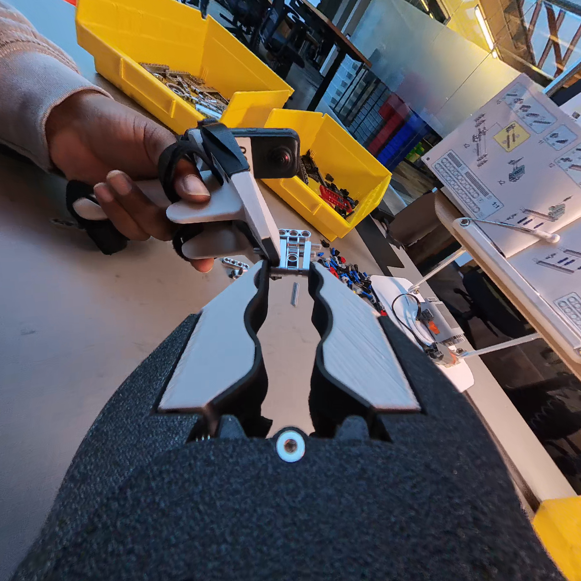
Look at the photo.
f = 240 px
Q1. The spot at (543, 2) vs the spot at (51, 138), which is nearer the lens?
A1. the spot at (51, 138)

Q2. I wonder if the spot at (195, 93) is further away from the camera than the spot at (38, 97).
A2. yep

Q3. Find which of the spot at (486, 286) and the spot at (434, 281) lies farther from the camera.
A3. the spot at (434, 281)

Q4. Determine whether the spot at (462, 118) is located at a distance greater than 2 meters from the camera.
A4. yep

